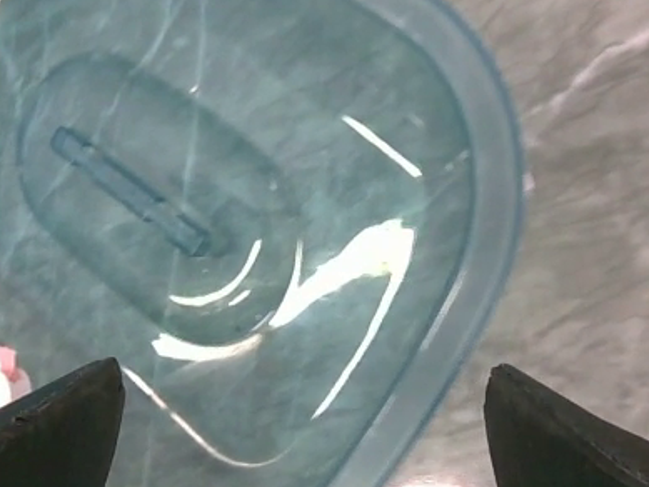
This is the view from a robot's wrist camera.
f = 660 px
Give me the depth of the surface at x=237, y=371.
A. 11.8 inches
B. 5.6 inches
A
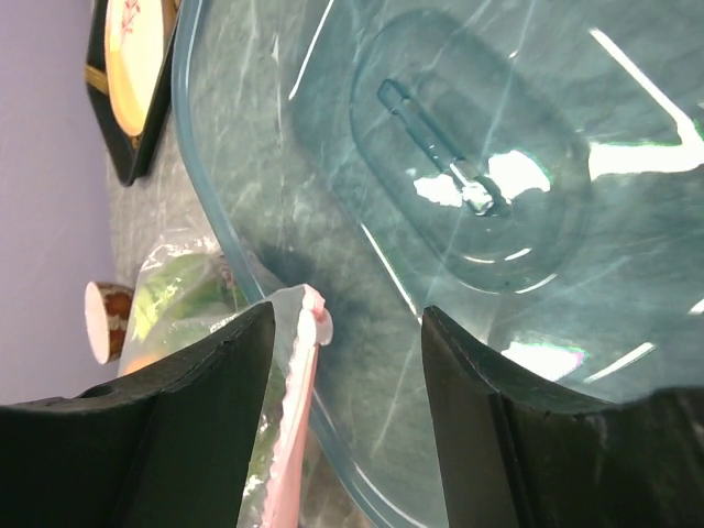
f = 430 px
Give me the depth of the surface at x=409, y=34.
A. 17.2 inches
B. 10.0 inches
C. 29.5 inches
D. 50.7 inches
B
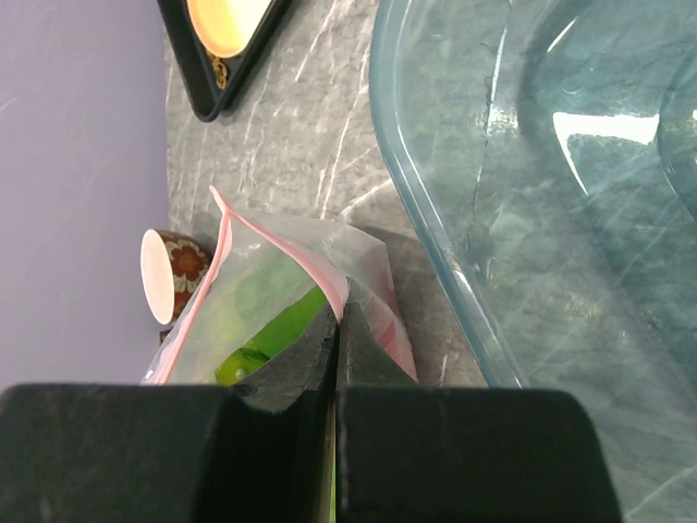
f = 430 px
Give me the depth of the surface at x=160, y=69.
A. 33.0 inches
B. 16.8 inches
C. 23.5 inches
C
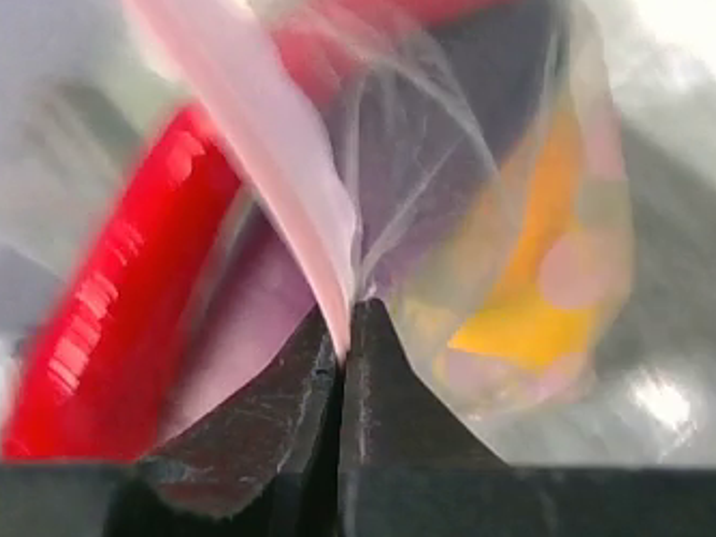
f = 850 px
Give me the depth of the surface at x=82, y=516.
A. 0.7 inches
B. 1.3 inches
B
